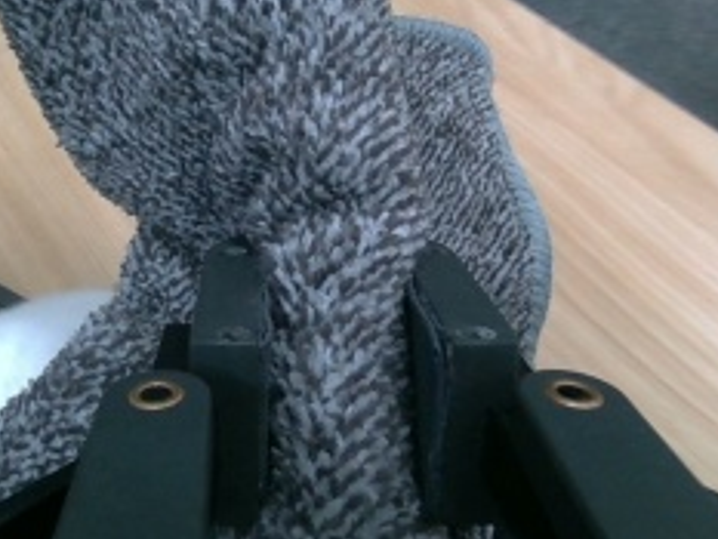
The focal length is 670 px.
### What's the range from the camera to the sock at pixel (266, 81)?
It's about 8 centimeters away.

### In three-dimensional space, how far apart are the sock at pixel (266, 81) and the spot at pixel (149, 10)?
Somewhere around 2 centimeters.

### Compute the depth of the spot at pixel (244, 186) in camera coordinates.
Estimated at 9 centimeters.

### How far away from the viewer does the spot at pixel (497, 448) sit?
Looks like 7 centimeters.

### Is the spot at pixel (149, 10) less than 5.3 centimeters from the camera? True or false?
false

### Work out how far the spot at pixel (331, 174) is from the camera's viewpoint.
It's roughly 9 centimeters from the lens.

